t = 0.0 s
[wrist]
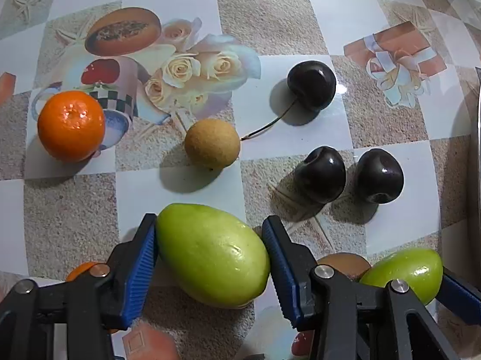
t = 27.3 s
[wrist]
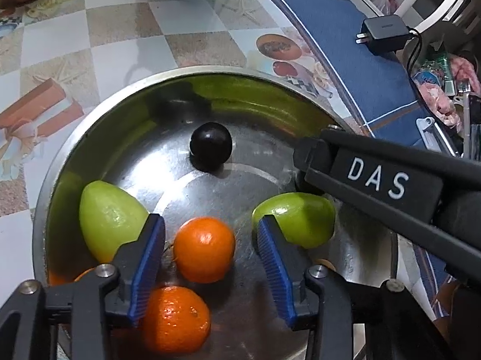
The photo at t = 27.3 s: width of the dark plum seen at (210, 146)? Around 1.1 inches
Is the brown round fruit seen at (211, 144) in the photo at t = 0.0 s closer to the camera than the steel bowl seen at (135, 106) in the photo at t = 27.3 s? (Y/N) Y
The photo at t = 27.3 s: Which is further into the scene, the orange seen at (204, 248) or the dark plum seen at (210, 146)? The dark plum
